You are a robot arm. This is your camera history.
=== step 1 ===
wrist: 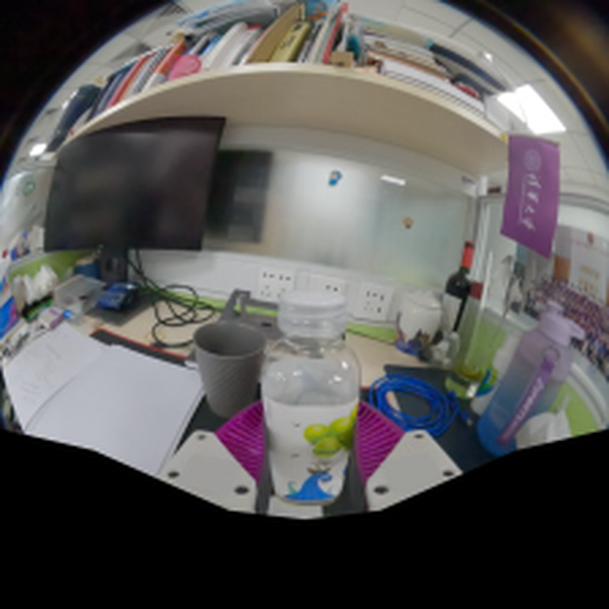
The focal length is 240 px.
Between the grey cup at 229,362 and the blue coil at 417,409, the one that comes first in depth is the grey cup.
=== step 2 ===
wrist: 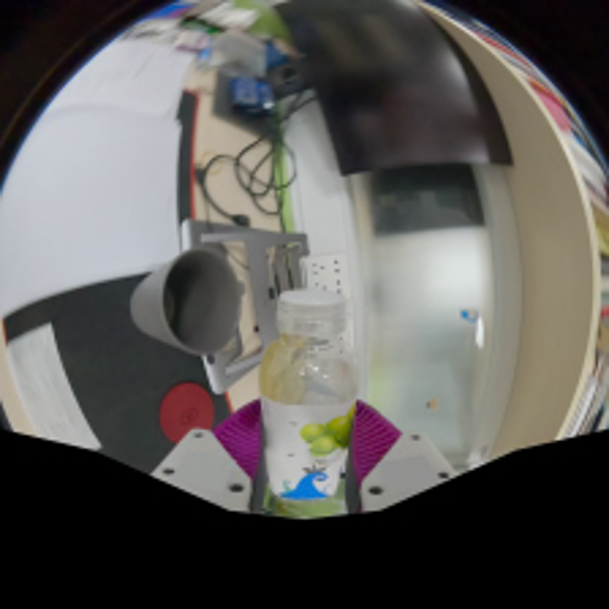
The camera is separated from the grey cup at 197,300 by 22.8 cm.
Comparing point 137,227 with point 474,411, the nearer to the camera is point 137,227.
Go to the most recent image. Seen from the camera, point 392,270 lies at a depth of 42.5 cm.
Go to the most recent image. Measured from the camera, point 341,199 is 40.6 cm away.
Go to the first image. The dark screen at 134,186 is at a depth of 37.3 cm.
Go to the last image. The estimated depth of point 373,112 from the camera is 27.5 cm.
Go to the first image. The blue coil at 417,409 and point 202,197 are 57.4 cm apart.
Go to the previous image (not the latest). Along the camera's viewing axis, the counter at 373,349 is 51.3 cm out.
